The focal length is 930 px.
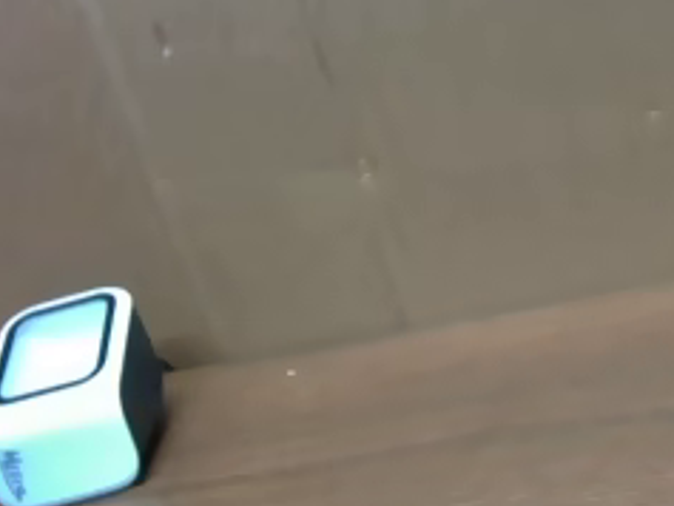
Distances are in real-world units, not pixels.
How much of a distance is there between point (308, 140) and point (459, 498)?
281 millimetres

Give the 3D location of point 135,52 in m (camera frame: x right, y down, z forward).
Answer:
(-0.125, -0.127, 0.643)

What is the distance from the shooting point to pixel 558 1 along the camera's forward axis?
22.01 inches

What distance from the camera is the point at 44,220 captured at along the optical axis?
708 mm

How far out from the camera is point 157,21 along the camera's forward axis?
2.071ft

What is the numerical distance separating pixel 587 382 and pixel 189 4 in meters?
0.342

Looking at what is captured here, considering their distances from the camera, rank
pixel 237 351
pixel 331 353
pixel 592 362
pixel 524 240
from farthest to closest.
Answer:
pixel 237 351
pixel 331 353
pixel 524 240
pixel 592 362

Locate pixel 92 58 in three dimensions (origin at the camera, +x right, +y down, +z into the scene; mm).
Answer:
(-154, -124, 652)

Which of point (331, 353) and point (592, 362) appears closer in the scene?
point (592, 362)

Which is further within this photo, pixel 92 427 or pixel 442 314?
pixel 442 314

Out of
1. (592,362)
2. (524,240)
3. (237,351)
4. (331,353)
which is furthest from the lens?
(237,351)

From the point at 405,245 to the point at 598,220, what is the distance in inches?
5.24

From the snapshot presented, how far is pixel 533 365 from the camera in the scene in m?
0.550

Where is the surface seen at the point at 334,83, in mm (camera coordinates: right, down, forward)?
(1, -107, 614)

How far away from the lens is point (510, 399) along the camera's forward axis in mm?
518

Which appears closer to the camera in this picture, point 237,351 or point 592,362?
point 592,362

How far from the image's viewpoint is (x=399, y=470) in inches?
19.17

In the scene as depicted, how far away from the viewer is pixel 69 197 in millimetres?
696

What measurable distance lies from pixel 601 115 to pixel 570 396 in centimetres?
18.7

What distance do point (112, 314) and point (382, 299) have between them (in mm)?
178

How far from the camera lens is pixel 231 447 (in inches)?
22.70

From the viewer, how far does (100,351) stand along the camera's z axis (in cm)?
58.8

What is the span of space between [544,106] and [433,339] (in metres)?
0.172
